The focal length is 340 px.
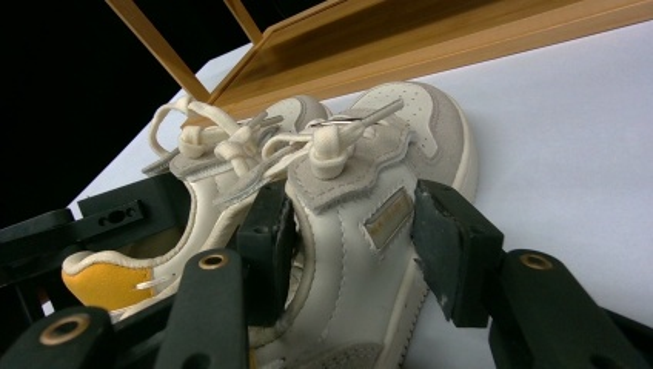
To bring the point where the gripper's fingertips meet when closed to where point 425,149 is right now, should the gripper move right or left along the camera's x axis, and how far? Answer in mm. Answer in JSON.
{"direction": "right", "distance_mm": 29}

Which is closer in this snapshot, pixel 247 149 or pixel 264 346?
pixel 264 346

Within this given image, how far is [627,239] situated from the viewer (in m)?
0.105

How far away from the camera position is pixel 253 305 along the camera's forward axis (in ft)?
0.245

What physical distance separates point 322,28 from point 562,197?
0.327m

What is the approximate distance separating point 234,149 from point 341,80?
0.143m

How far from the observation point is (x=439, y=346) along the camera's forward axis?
10.8 centimetres

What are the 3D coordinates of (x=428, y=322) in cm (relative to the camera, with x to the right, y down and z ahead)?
(3.1, 4.1, 10.0)

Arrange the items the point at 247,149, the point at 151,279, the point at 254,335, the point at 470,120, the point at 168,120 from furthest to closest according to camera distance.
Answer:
1. the point at 168,120
2. the point at 470,120
3. the point at 247,149
4. the point at 151,279
5. the point at 254,335

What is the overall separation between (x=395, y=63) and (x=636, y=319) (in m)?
0.190

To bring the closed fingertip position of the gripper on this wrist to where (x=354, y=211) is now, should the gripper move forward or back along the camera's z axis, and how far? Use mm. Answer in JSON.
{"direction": "back", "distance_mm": 21}

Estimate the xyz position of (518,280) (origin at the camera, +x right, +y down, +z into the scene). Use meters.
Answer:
(0.037, 0.018, 0.063)

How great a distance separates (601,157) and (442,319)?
0.090 m

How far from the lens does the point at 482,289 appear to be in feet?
0.234

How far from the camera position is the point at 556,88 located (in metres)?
0.160

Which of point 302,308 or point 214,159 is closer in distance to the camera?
point 302,308

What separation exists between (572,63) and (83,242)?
0.228m

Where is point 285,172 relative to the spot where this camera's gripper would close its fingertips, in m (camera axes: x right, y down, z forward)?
(-0.022, -0.012, 0.000)

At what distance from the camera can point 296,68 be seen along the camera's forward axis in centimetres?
33.2

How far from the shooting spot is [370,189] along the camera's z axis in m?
0.095

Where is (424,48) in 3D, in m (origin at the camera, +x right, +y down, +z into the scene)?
(0.067, -0.093, 0.226)

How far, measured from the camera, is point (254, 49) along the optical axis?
44.5 cm

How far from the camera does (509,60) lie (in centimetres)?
19.1

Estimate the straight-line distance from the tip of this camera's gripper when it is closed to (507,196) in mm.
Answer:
69

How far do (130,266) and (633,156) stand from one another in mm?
183

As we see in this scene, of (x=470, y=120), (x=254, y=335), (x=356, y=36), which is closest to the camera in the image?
(x=254, y=335)
